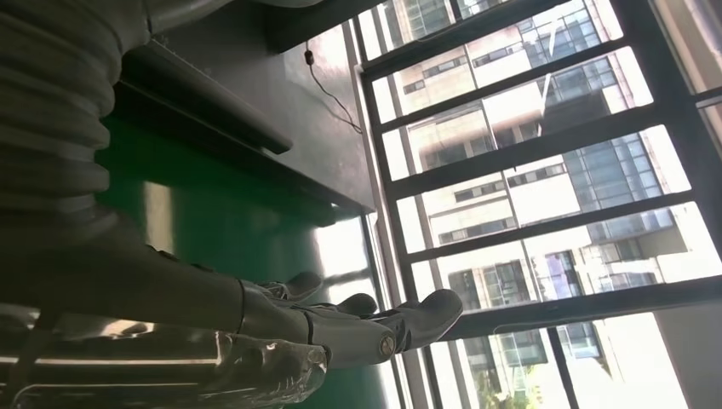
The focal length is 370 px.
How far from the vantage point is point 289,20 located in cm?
47.4

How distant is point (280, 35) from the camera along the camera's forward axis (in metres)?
0.483
